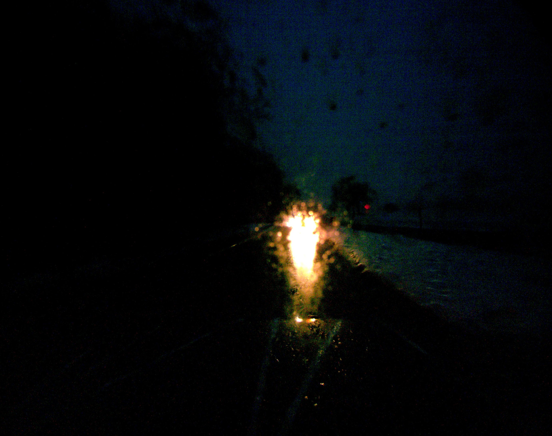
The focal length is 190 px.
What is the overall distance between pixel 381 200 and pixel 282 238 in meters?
18.0

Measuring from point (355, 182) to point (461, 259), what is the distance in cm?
4583

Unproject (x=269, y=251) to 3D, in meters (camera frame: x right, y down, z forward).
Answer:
(-0.37, 1.53, 9.49)

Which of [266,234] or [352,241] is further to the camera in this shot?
[266,234]

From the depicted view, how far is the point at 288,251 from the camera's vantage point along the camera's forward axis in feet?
30.4

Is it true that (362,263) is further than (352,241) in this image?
No

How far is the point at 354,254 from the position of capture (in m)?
7.28

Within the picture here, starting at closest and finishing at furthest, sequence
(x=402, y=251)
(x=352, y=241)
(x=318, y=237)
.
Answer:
(x=402, y=251)
(x=352, y=241)
(x=318, y=237)

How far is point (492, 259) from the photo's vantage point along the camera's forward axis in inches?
213

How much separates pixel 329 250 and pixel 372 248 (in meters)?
1.81

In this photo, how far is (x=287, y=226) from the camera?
27.6 m

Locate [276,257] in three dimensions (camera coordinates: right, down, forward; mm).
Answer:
(-22, 1569, 8086)

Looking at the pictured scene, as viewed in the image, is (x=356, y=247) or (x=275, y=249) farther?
(x=275, y=249)

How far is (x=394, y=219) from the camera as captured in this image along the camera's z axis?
1031 inches

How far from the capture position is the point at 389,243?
29.5 ft

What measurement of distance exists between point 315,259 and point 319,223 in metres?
24.4

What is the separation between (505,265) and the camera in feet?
15.8

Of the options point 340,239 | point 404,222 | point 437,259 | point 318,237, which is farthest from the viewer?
point 404,222

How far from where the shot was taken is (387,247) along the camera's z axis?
8.19 meters

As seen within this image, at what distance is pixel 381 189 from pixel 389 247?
65.5 feet

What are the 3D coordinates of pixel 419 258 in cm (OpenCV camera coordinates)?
(437, 119, 594)

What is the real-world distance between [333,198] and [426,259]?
48443mm

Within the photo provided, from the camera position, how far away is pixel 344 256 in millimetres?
7803
